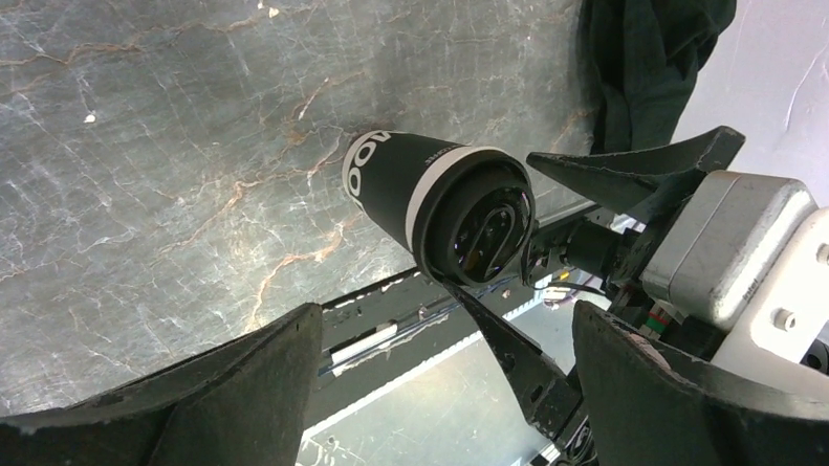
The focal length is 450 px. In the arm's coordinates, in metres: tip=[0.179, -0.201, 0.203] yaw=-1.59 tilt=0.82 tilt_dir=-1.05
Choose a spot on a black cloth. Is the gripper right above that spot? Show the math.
Black cloth: pixel (646, 42)
Where the gripper would land: (230, 172)
Error right in the image ≈ 0.394 m
Error up in the image ≈ 0.059 m
Image right, in the arm's axes = (cos(yaw), sin(yaw)) = (cos(-1.59), sin(-1.59)) = (-0.019, -1.000)
Image up, in the arm's axes = (-sin(yaw), cos(yaw)) = (1.000, -0.019)
Move = error right · image right + error up · image up = 0.394 · (-0.019, -1.000) + 0.059 · (1.000, -0.019) = (0.052, -0.395) m
Target = tip + move = (0.179, -0.201) + (0.052, -0.395) = (0.231, -0.596) m
Distance to move = √(0.052² + (-0.395)²) = 0.398 m
Lined up (within 0.02 m)? 0.398 ≥ 0.02, so no
